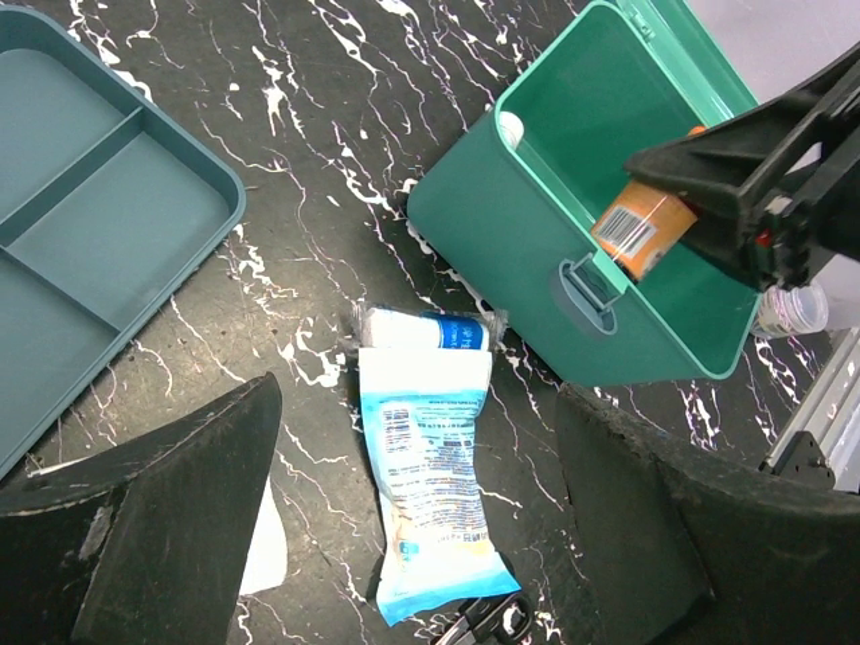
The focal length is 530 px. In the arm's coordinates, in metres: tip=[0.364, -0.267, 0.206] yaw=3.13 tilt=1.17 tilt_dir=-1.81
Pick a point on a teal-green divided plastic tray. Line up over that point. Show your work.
Teal-green divided plastic tray: at (114, 202)
Spot straight below the gripper: (268, 425)
Offset right in the picture ≈ -0.095 m
Offset up in the picture ≈ 0.119 m
Picture right, in the arm's axes = (cos(yaw), sin(yaw)) = (cos(3.13), sin(3.13)) = (-1.000, 0.012)
Picture up, in the arm's axes = (-sin(yaw), cos(yaw)) = (-0.012, -1.000)
Move = offset right · picture right + offset up · picture up = -0.095 · (-1.000, 0.012) + 0.119 · (-0.012, -1.000) = (0.094, -0.120) m
New position = tip + move = (0.364, -0.267) + (0.094, -0.120) = (0.458, -0.387) m
Length of the move = √(0.094² + (-0.120)²) = 0.152 m
Lined up before moving (within 0.02 m)? 0.152 ≥ 0.02, so no
